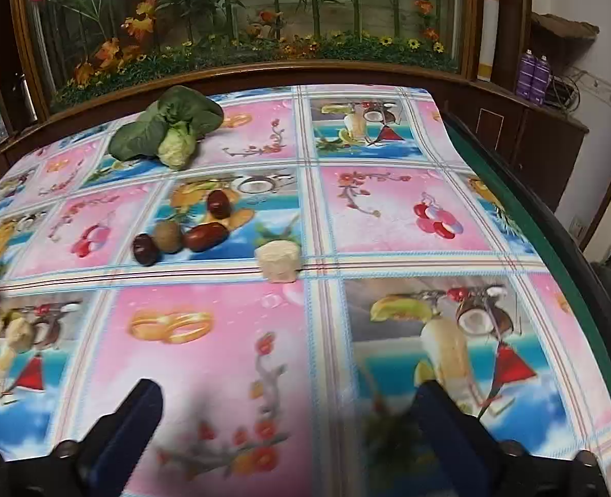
Depth of point [499, 274] from the viewer? Answer: 0.191m
Estimate the distance between the camera and the brown round fruit seen at [168, 235]. Answer: 0.199m
depth from camera for point [88, 325] Answer: 0.160m
Measure how far the pale chunk seen at [277, 260] and the brown round fruit seen at [168, 235] are from each other. Answer: 0.081m
Need depth of the pale chunk seen at [277, 260] from the camera. Answer: 0.178m
Estimate depth: point [500, 147]. Answer: 1.043m
please estimate depth for point [72, 357] Answer: 0.142m
whats closer to the camera point [367, 284] or point [324, 406] Answer: point [324, 406]
